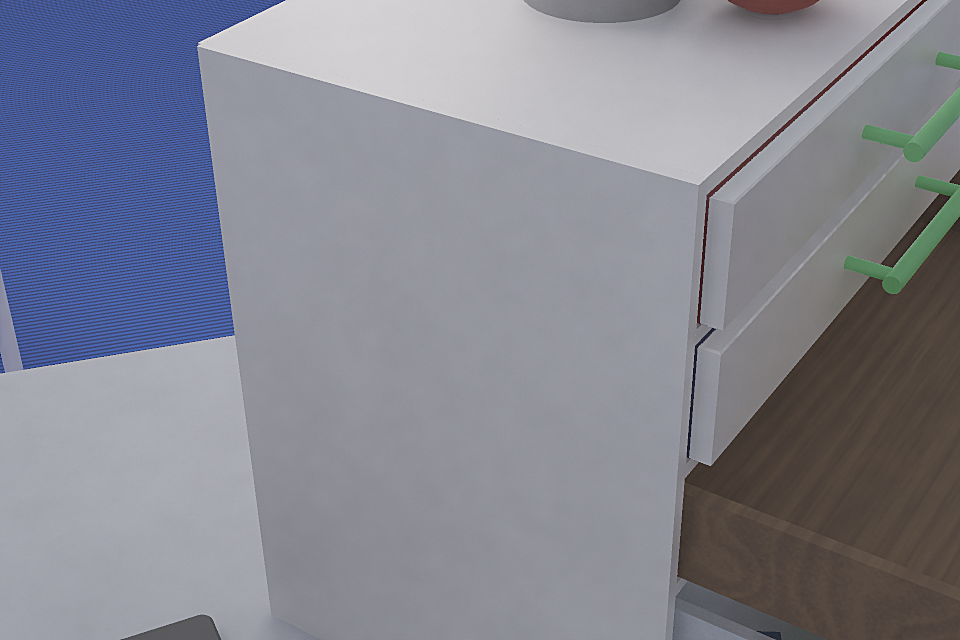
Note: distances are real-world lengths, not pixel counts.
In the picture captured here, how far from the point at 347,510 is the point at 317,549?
0.174ft

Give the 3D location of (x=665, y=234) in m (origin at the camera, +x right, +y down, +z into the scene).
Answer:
(0.083, -0.038, 0.656)

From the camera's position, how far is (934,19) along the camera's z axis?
824mm

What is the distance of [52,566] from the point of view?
3.415 ft

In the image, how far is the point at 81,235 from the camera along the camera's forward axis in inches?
114.49

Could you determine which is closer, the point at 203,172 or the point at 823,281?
the point at 823,281

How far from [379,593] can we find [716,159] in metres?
0.392

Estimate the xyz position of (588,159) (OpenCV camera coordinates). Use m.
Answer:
(0.049, -0.072, 0.661)

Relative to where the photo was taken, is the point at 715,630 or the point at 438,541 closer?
the point at 715,630

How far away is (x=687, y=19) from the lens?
792 mm

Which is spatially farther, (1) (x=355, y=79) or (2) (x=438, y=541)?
(2) (x=438, y=541)

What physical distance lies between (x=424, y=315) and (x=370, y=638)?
0.895ft

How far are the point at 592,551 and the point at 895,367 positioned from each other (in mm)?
267

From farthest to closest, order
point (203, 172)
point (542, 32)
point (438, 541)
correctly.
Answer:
point (203, 172)
point (438, 541)
point (542, 32)

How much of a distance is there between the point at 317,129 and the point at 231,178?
0.080m

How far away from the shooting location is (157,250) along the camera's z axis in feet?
9.363

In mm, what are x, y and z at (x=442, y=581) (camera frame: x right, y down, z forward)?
(-22, 155, 871)

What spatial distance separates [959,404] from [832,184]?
0.710 ft

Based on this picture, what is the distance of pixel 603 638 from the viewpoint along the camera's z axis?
2.664 ft

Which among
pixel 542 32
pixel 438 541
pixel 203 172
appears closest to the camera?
pixel 542 32

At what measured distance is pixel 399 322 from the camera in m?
0.784

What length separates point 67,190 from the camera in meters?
3.068

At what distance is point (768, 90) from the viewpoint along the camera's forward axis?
0.715 meters
